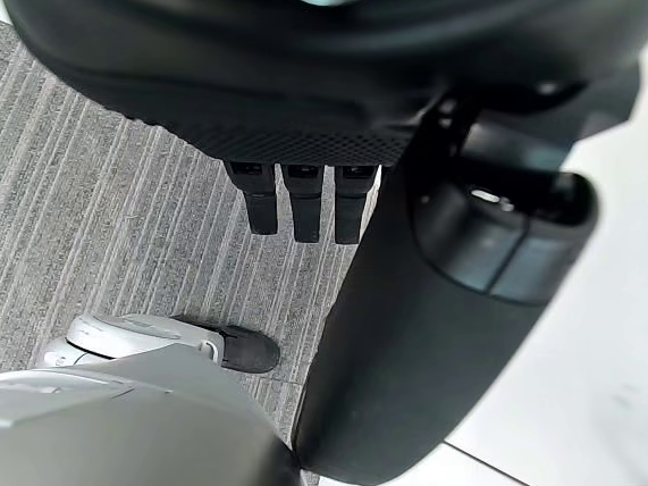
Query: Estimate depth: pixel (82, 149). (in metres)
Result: 0.553 metres
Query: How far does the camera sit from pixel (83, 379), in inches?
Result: 5.0 inches
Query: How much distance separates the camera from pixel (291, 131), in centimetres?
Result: 6.6 centimetres
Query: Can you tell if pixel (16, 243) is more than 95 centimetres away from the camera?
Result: no
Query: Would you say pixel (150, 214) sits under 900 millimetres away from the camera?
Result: yes
